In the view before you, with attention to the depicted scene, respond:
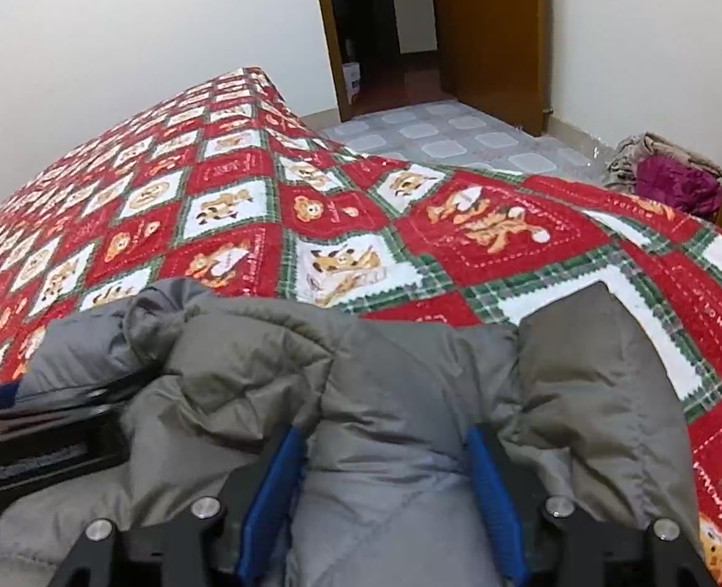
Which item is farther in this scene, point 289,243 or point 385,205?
point 385,205

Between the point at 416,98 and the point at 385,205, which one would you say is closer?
the point at 385,205

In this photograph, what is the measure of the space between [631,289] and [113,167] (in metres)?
0.73

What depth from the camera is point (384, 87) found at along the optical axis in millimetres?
2675

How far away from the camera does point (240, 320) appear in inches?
5.01

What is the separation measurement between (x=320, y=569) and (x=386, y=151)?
72.73 inches

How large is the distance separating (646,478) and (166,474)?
0.14 meters

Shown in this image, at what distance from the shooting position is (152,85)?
1636 mm

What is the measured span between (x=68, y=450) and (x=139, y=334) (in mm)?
53

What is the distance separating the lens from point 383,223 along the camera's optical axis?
28.7cm

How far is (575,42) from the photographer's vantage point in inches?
50.55

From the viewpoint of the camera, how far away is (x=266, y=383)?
11.5 cm

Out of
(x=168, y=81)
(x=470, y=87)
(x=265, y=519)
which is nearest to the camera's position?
(x=265, y=519)

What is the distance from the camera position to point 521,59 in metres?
1.61

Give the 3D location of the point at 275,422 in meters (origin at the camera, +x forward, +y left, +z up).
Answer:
(0.108, 0.026, -0.038)

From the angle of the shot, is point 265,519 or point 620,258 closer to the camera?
point 265,519

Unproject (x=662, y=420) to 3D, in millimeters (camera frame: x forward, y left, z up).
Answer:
(84, -90, -35)

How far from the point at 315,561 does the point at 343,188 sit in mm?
329

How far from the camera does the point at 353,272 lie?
0.23m

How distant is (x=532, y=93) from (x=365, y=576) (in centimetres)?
214.1

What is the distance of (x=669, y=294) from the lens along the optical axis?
14.7 cm

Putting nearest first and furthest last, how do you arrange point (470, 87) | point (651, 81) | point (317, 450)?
1. point (317, 450)
2. point (651, 81)
3. point (470, 87)

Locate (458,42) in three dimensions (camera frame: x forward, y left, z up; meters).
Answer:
(2.042, -0.595, 1.657)
